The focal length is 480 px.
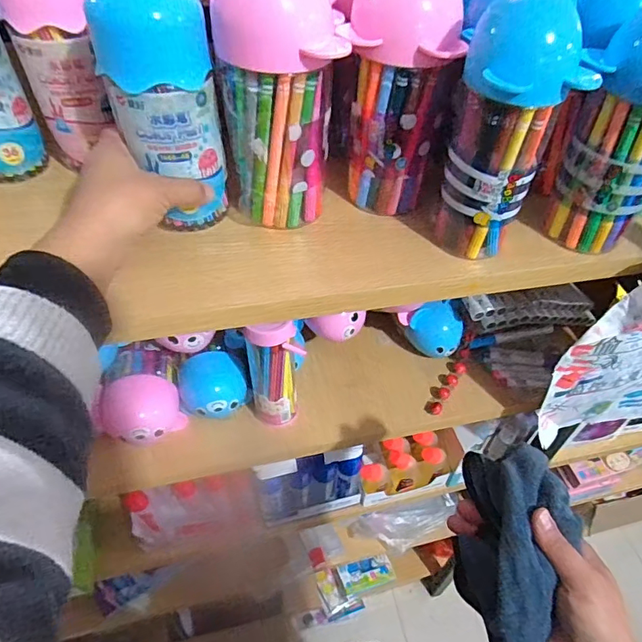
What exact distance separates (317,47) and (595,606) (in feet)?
1.45

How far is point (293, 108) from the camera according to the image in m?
0.39

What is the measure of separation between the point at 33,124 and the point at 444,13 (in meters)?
0.38

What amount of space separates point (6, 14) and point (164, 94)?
16.5 centimetres

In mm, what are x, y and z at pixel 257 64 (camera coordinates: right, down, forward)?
(-44, -185, 369)

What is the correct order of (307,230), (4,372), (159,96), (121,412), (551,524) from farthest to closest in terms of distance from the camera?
(121,412), (307,230), (159,96), (551,524), (4,372)

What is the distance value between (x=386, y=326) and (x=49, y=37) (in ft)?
1.57

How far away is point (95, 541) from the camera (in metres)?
0.73

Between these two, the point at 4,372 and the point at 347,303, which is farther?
the point at 347,303

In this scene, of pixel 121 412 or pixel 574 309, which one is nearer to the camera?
pixel 121 412

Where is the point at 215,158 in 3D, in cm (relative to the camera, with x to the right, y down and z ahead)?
(-8.6, -13.5, 42.3)

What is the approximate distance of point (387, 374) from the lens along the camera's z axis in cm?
65.1

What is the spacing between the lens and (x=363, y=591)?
1.12m

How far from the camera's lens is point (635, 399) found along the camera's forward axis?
1.929 feet

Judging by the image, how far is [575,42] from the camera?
1.065 ft

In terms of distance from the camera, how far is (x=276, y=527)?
2.387 ft

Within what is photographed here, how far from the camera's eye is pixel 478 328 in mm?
628

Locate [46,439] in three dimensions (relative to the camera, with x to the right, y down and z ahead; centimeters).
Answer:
(-15.2, 6.7, 27.7)

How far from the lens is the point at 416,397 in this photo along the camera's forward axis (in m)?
0.62

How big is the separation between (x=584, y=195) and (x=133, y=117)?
1.235 ft

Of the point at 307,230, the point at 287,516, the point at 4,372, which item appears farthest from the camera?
the point at 287,516

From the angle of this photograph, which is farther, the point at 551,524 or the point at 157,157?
the point at 157,157

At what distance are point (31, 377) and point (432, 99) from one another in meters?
0.36
